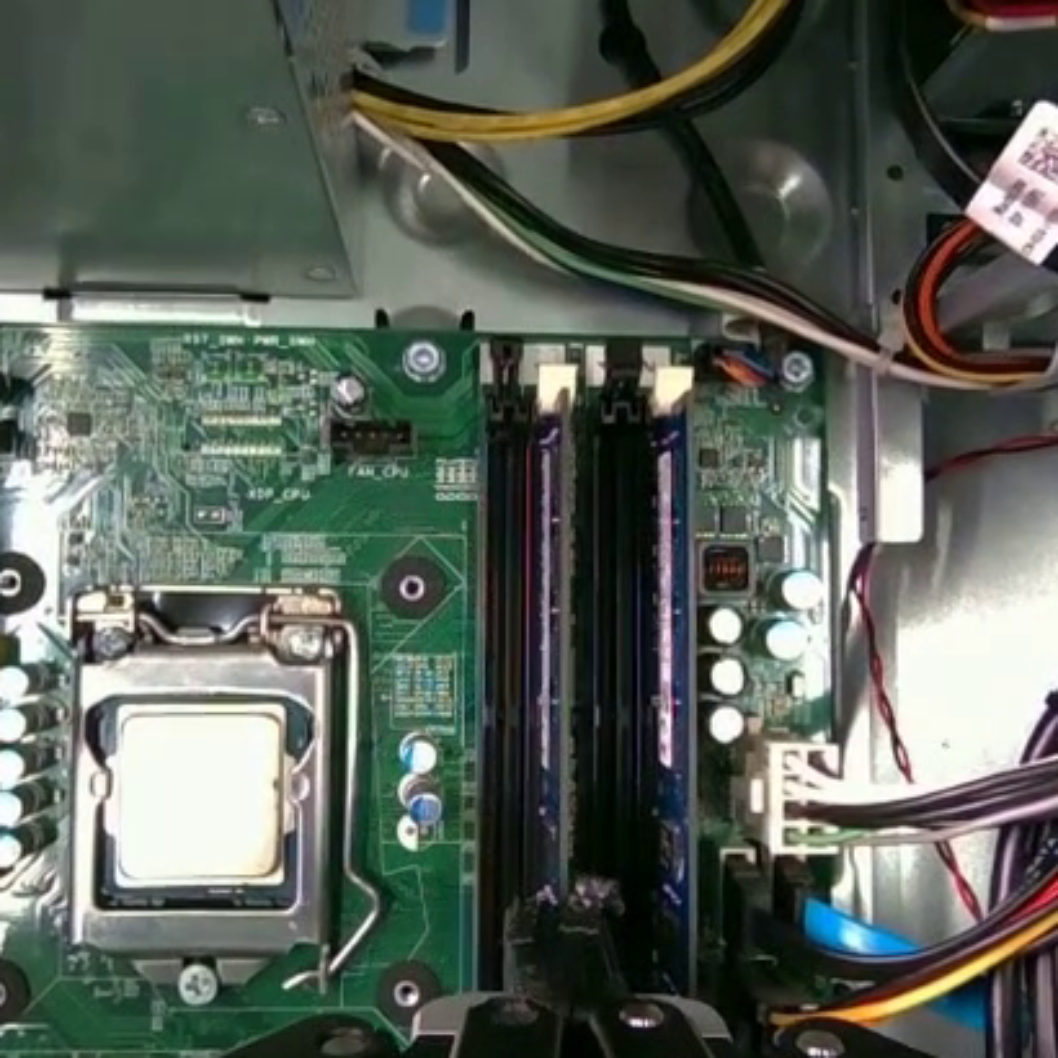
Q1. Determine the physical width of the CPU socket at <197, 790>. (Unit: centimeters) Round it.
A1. Somewhere near 5 centimeters.

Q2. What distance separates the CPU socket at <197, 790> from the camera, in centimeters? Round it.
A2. 18 centimeters or so.

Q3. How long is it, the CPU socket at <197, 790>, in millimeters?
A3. It's about 66 millimeters long.

